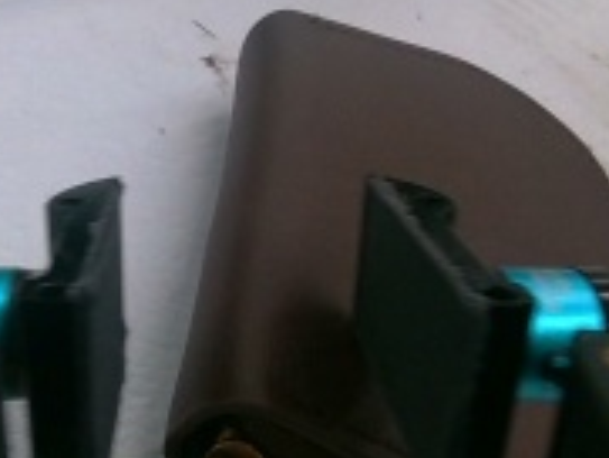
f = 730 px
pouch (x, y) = (408, 146)
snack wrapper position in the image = not in frame
